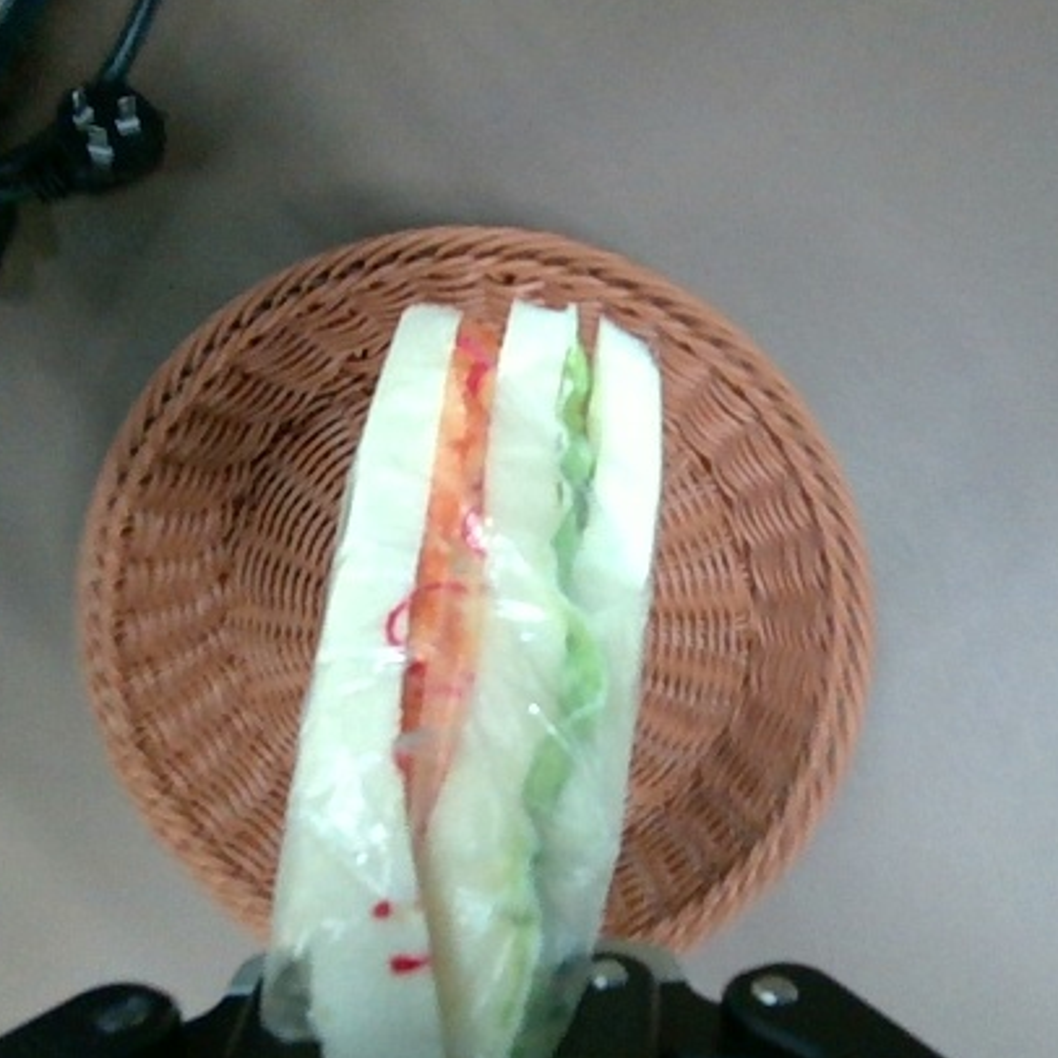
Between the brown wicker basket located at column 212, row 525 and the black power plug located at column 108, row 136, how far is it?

0.149m.

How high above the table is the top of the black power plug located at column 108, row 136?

0.031m.

